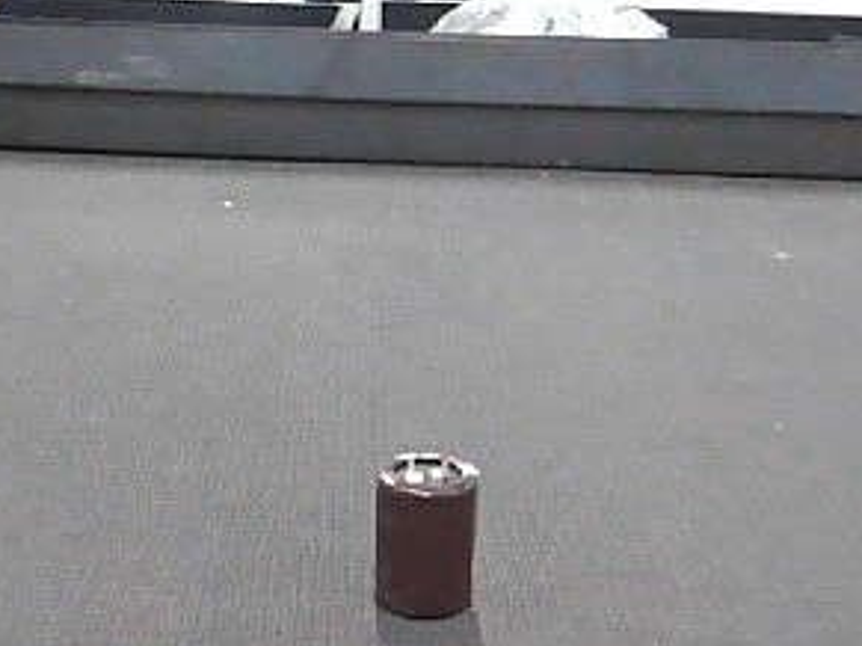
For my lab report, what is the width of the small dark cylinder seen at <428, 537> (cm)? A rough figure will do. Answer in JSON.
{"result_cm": 3}
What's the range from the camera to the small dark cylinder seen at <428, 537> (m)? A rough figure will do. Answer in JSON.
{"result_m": 0.42}
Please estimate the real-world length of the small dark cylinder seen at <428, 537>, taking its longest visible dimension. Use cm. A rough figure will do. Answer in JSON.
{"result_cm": 5}
